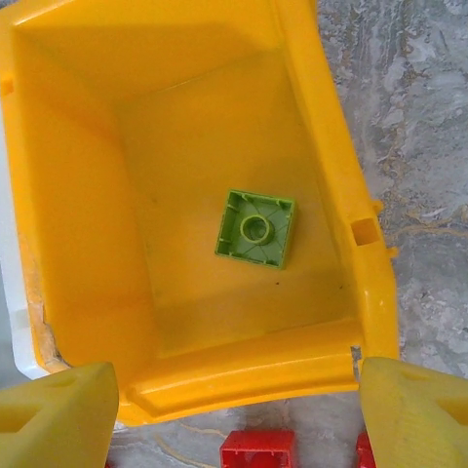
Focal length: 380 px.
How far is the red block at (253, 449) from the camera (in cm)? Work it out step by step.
True span ≈ 3.2 cm
Opposite edges: (220, 449), (294, 449)
Apparent span = 294 − 220 = 74 px
Distance from the camera = focal length × true span ÷ apparent span = 380 × 3.2 ÷ 74 = 16.4 cm
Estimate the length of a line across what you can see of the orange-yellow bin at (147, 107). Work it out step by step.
True span ≈ 12.1 cm
Opposite edges: (16, 221), (361, 173)
Apparent span = √((361 − 16)² + (221 − 173)²) = 348 px
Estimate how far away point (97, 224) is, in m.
0.173
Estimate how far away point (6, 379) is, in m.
0.224
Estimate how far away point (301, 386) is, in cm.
15.1
